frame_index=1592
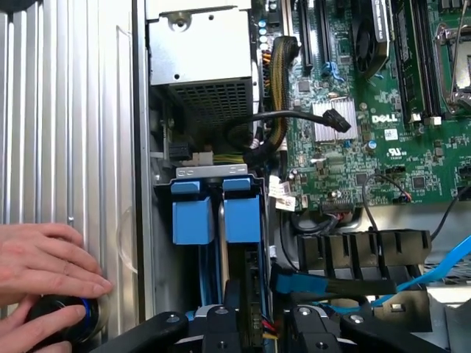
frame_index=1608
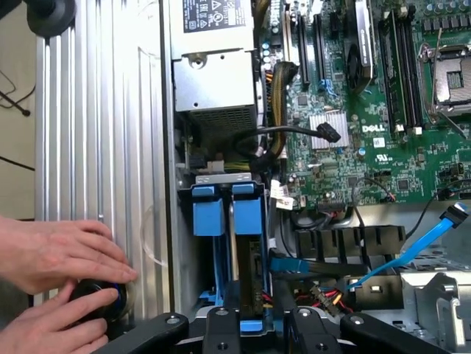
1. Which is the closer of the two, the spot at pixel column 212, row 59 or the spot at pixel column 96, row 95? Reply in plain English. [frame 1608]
The spot at pixel column 212, row 59, I think.
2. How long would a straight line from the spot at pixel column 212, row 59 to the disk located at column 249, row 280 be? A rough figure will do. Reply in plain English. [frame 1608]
About 18 cm, straight-line.
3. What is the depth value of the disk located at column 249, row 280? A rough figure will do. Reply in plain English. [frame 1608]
I'd estimate 23 cm.
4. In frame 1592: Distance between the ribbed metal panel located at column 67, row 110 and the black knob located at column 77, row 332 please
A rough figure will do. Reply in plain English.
Approximately 26 cm.
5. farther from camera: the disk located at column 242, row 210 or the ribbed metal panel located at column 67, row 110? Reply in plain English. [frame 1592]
The ribbed metal panel is further.
